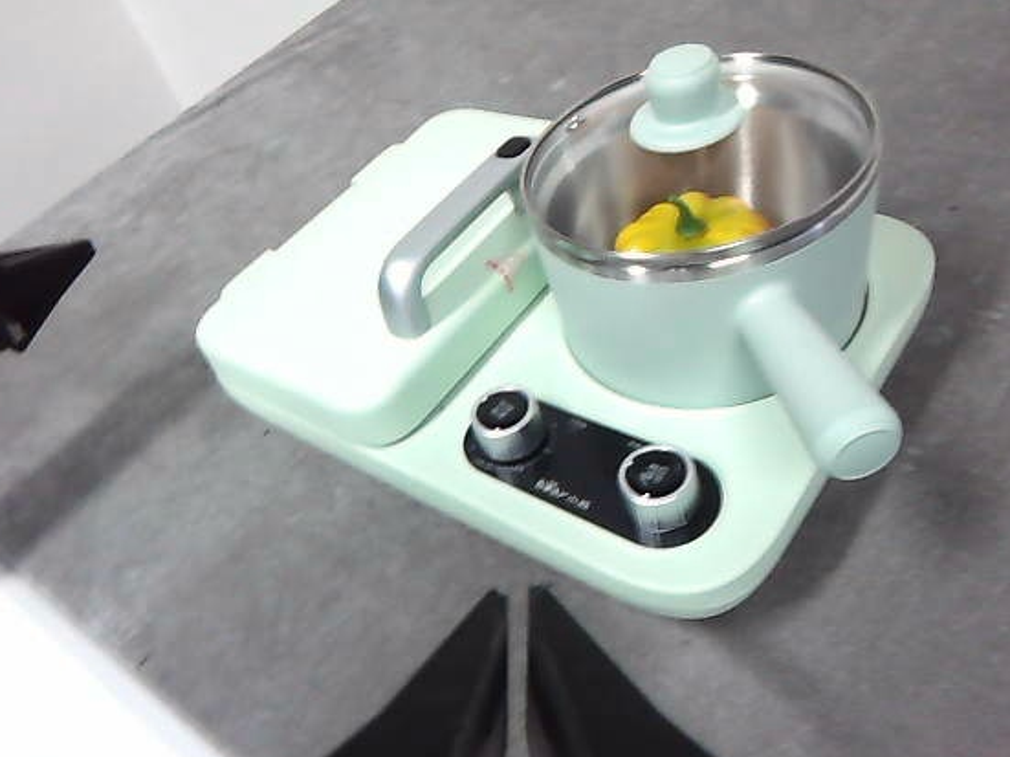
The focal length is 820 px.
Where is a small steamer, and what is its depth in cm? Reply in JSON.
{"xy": [691, 332], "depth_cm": 35.5}
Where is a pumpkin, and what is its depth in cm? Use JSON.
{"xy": [691, 222], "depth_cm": 39.5}
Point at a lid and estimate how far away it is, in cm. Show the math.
Position in the image: (704, 136)
Edge pixels: (532, 215), (871, 106)
Apparent size = √((871 - 532)² + (215 - 106)²) = 356 px
True size ≈ 15.5 cm
Depth = focal length × true size / apparent size = 820 × 15.5 / 356 = 35.7 cm
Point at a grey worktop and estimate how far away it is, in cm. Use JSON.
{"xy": [939, 607], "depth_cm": 35.7}
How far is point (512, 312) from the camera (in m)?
0.46
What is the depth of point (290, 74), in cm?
92.4
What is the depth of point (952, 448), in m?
0.41
